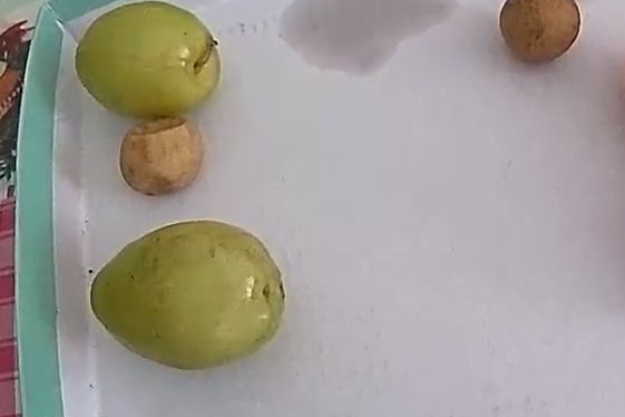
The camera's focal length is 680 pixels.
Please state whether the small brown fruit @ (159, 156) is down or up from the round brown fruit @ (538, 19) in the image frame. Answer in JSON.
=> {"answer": "down"}
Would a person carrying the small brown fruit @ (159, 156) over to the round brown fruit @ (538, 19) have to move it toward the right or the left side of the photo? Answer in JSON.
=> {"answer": "right"}
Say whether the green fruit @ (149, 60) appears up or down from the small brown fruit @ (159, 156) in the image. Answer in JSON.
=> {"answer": "up"}
